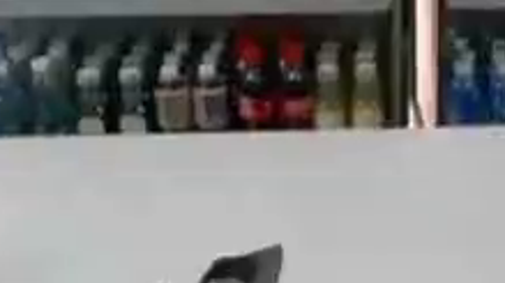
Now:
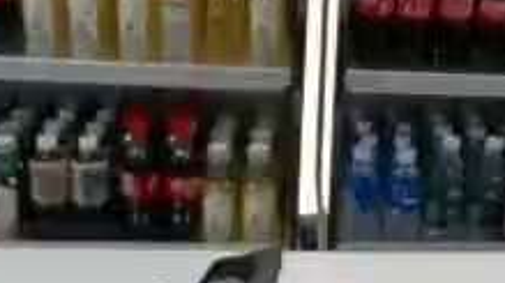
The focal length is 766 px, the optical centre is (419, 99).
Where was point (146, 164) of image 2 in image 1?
[261, 87]
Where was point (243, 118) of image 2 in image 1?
[347, 42]
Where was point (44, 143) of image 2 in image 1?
[166, 73]
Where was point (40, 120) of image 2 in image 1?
[158, 52]
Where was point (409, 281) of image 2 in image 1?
out of view
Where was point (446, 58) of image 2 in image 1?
out of view
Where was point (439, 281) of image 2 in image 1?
out of view
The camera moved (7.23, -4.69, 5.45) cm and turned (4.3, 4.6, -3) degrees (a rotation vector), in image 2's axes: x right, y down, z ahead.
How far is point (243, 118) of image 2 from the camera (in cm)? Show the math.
In image 1: (347, 42)
Lens distortion: small
Without the rotation = (347, 42) rotated by (-4.3, -4.6, 3) degrees = (286, 94)
Shift in x = 286 - 243 = 43 px
Pixels from centre = 286 - 419 = -133 px
Depth = (focal length * move right - pixels from centre * move ahead) / shift = (766 * 7.23 - (-133) * 5.45) / 43 = (5538.18 - (-724.85)) / 43 = 6263.03 / 43 = 145.7 cm
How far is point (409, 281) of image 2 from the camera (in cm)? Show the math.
In image 1: out of view, so can't triangulate
Depth: about 57.9 cm
